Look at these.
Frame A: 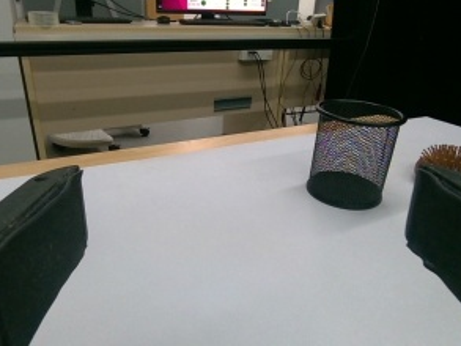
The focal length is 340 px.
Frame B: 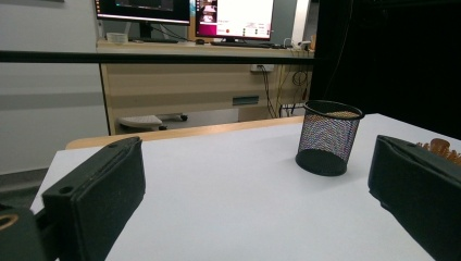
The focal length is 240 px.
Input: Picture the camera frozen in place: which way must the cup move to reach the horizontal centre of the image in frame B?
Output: left
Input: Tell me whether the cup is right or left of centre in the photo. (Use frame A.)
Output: right
